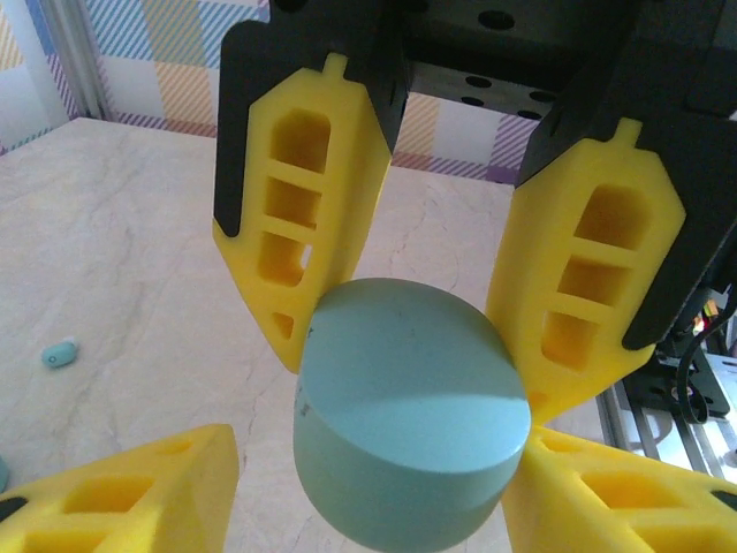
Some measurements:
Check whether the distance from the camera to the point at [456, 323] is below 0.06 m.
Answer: No.
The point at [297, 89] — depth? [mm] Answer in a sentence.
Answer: The camera is separated from the point at [297, 89] by 74 mm.
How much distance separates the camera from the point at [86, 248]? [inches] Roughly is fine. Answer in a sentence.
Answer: Measured from the camera, the point at [86, 248] is 17 in away.
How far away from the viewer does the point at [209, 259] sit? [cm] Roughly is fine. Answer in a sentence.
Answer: The z-distance from the camera to the point at [209, 259] is 44 cm.
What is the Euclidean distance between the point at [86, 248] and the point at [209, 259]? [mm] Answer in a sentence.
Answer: In the real scene, the point at [86, 248] and the point at [209, 259] are separated by 123 mm, point to point.
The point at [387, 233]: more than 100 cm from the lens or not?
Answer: No.
